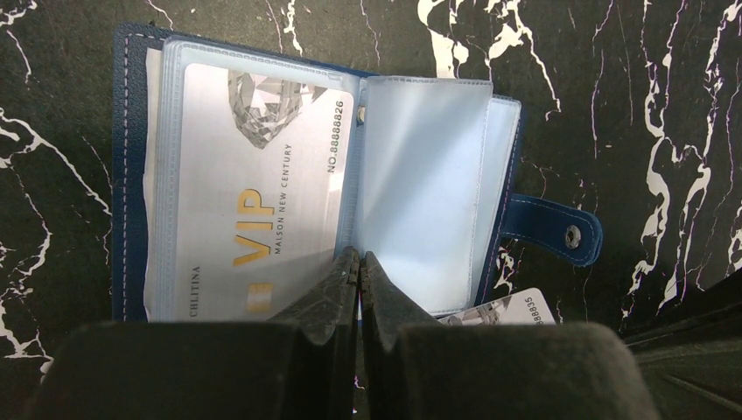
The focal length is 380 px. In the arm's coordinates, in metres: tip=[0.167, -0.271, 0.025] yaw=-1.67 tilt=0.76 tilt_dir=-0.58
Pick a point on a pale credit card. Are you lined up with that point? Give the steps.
Pale credit card: at (266, 124)
Where the gripper would land if lowered vertically: (349, 251)
Offset right in the picture ≈ -0.032 m
Offset up in the picture ≈ 0.052 m
Picture right, in the arm's axes = (cos(yaw), sin(yaw)) = (cos(-1.67), sin(-1.67)) = (-0.099, -0.995)
Picture up, in the arm's axes = (-sin(yaw), cos(yaw)) = (0.995, -0.099)
Move = offset right × picture right + offset up × picture up = -0.032 × (-0.099, -0.995) + 0.052 × (0.995, -0.099) = (0.055, 0.027) m
Target = tip + move = (0.167, -0.271) + (0.055, 0.027) = (0.222, -0.244) m
Distance to move = √(0.055² + 0.027²) = 0.061 m
Lined up (within 0.02 m)? 0.061 ≥ 0.02, so no
